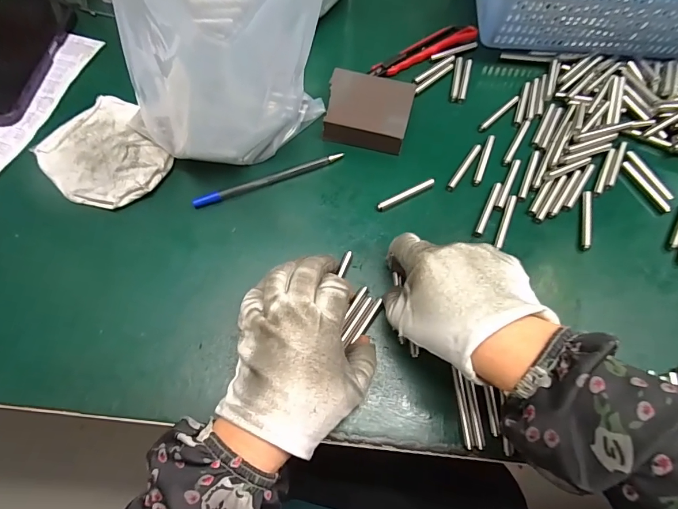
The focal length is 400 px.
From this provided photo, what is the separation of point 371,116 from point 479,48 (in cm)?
17.7

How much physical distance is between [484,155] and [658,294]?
18.6cm

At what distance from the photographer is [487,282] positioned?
236 mm

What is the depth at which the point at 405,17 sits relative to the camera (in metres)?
0.552

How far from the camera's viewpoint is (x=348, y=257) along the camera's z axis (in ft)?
1.077

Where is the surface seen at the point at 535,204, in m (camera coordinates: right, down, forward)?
(0.176, -0.044, 0.359)

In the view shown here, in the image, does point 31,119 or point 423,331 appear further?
point 31,119

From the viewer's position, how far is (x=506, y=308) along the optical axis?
0.220 m

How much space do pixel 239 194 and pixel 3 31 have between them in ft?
1.109

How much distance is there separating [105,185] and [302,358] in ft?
0.795

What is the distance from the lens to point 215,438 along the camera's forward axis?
0.770 ft

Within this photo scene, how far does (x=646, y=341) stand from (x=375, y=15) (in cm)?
49.5

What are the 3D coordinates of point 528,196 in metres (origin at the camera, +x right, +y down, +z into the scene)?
(0.171, -0.051, 0.361)

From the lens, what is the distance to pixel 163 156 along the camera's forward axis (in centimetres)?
36.1

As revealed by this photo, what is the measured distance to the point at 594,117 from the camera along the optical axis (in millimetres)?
397

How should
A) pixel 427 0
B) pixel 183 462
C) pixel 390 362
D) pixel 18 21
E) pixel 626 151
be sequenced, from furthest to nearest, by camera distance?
pixel 427 0, pixel 18 21, pixel 626 151, pixel 390 362, pixel 183 462

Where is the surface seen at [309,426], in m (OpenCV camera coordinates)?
(-0.018, 0.104, 0.235)

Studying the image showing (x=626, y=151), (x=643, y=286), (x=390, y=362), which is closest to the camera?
(x=390, y=362)

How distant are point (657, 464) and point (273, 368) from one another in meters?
0.195

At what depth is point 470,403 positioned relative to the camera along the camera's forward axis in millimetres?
280

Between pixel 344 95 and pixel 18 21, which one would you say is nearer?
pixel 344 95

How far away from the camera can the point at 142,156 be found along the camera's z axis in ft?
1.168
